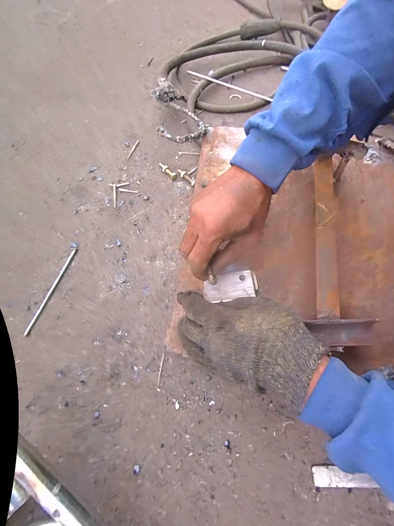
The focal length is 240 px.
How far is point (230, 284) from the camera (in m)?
0.316
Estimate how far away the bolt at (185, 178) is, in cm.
42.5
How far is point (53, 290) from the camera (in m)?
0.359
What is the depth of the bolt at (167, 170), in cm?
43.3
